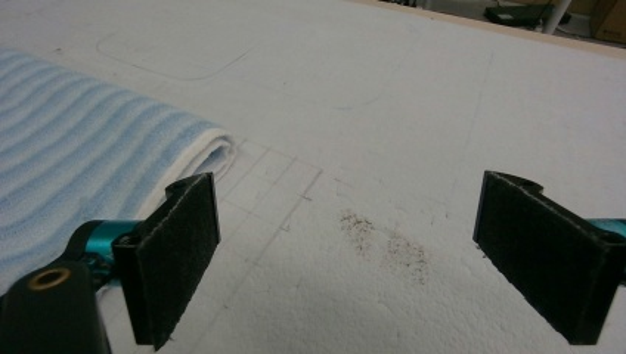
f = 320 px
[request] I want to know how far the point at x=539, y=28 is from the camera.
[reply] 173.9 cm
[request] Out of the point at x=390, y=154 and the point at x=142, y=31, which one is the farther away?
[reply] the point at x=142, y=31
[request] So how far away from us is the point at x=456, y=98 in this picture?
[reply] 25.2 cm
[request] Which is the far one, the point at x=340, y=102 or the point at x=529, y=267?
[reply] the point at x=340, y=102
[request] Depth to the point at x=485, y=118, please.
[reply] 23.4 cm
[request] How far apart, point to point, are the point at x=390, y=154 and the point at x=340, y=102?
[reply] 6.4 cm
